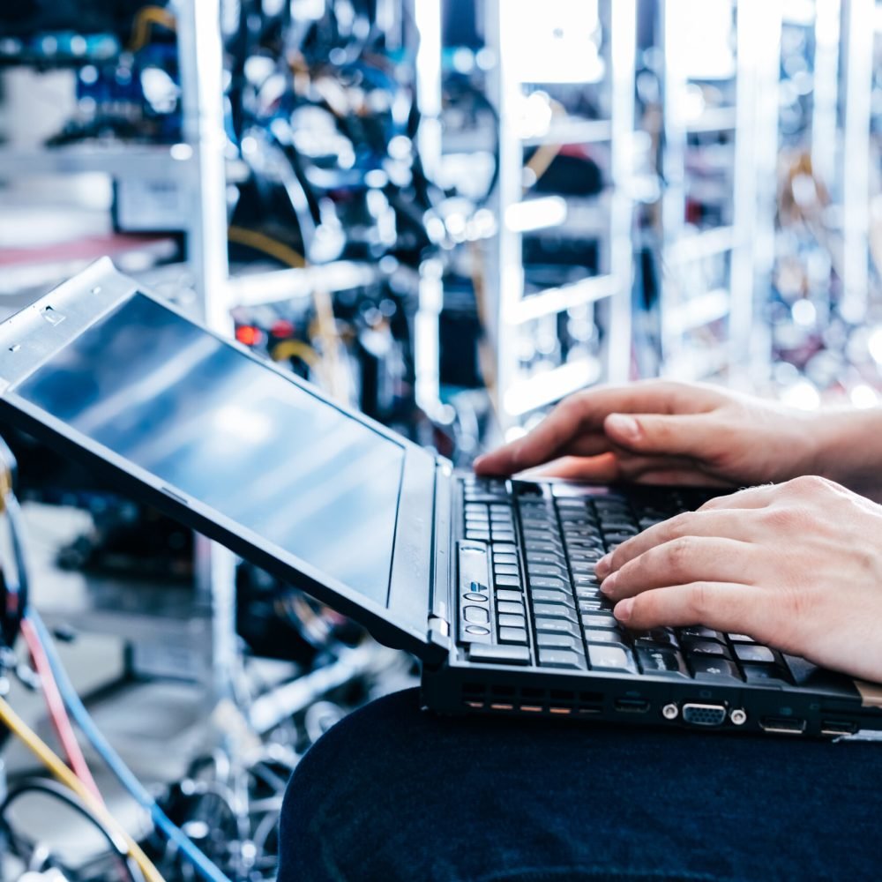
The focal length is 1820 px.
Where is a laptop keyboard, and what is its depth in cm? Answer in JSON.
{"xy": [569, 590], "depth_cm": 77.4}
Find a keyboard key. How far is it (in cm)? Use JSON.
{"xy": [499, 654], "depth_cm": 69.0}
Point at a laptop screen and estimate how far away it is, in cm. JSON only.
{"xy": [233, 437], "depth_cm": 80.8}
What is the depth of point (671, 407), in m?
0.94
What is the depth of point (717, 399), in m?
0.92
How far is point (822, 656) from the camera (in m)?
0.69
